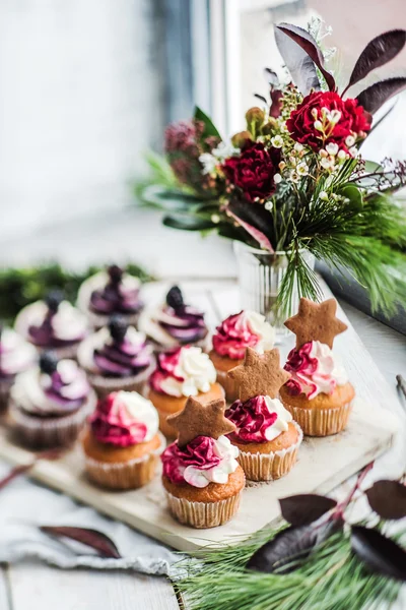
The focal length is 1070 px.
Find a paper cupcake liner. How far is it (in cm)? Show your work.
Position in the image: (50, 426)
Edges: (14, 431), (92, 411)
Size in pixels = sqrt((92 - 14)**2 + (431 - 411)**2) = 81 px
Real size ~ 7.6 cm
Depth = focal length * real size / size in pixels = 1070 * 7.6 / 81 = 100.4 cm
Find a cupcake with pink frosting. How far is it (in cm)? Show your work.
Position in the image: (123, 441)
Edges: (117, 488), (129, 391)
Size in pixels = sqrt((129 - 117)**2 + (488 - 391)**2) = 98 px
Real size ~ 8.1 cm
Depth = focal length * real size / size in pixels = 1070 * 8.1 / 98 = 88.4 cm
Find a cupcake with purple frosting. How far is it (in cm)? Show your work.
Position in the image: (51, 403)
Edges: (30, 447), (70, 360)
Size in pixels = sqrt((70 - 30)**2 + (447 - 360)**2) = 96 px
Real size ~ 9.1 cm
Depth = focal length * real size / size in pixels = 1070 * 9.1 / 96 = 101.4 cm
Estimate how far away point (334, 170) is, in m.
0.69
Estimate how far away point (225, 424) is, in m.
0.71
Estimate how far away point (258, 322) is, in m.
0.76
